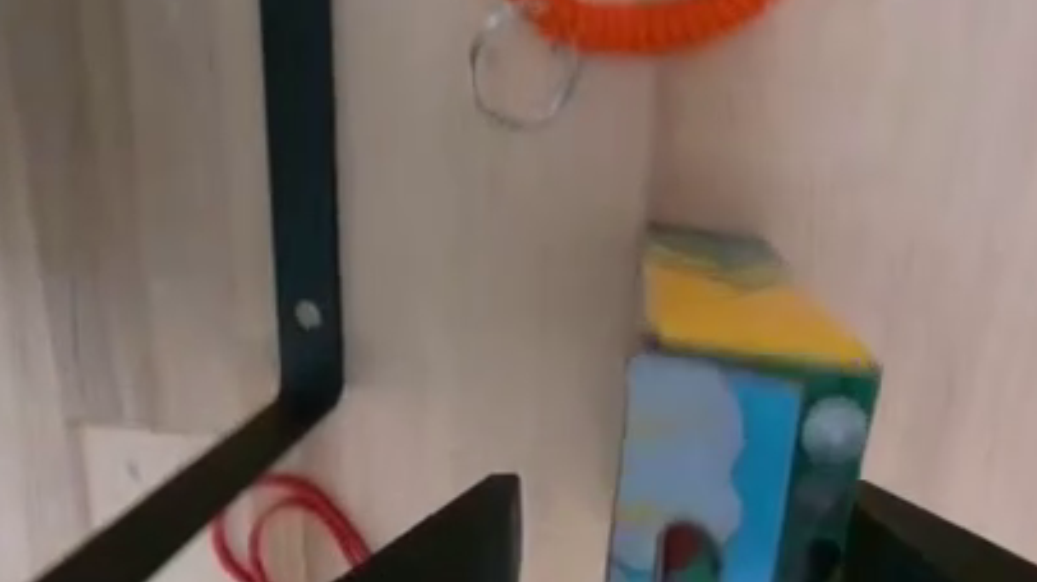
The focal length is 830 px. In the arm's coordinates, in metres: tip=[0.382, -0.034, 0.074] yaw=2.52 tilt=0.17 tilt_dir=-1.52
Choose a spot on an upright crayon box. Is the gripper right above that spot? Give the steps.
Upright crayon box: at (724, 550)
Spot straight below the gripper: (678, 519)
Error right in the image ≈ 0.005 m
Error up in the image ≈ 0.003 m
Image right, in the arm's axes = (cos(yaw), sin(yaw)) = (cos(2.52), sin(2.52)) = (-0.813, 0.582)
Image up, in the arm's axes = (-sin(yaw), cos(yaw)) = (-0.582, -0.813)
Move = error right × image right + error up × image up = 0.005 × (-0.813, 0.582) + 0.003 × (-0.582, -0.813) = (-0.006, 0.000) m
Goal = tip + move = (0.382, -0.034) + (-0.006, 0.000) = (0.376, -0.034) m
Length of the move = √((-0.006)² + 0.000²) = 0.006 m
Lined up (within 0.02 m)? 0.006 < 0.02, so yes
